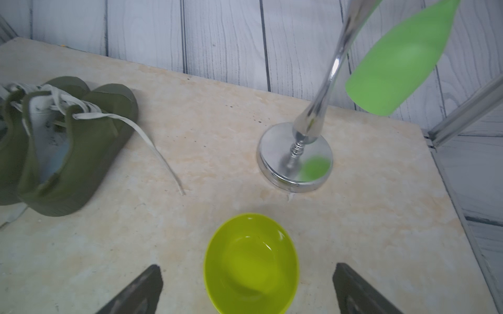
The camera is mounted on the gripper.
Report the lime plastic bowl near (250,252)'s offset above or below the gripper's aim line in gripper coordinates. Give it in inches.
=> You'd move 5 inches down.
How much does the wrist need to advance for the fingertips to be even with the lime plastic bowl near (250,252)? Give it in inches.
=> 4 inches in the pointing direction.
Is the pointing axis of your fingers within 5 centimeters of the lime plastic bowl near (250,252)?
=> no
